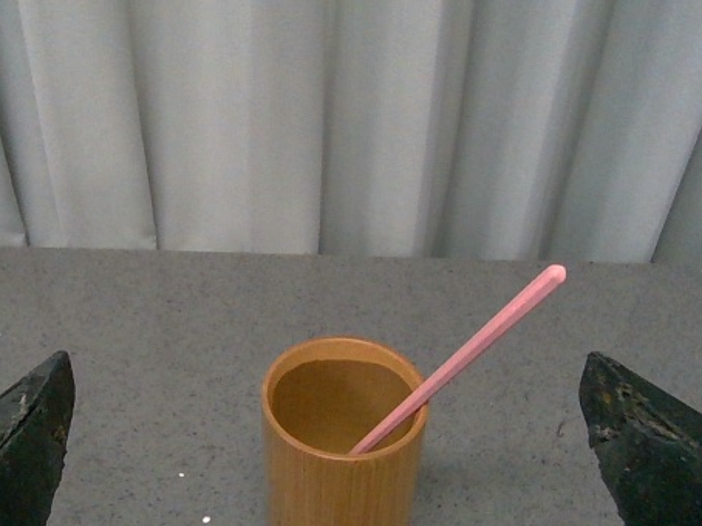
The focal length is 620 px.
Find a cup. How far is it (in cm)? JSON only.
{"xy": [337, 505], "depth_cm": 28.9}
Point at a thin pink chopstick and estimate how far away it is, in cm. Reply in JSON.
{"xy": [551, 277], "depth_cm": 24.4}
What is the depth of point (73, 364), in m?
0.50
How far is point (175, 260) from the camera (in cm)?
63.2
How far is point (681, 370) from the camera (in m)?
0.49
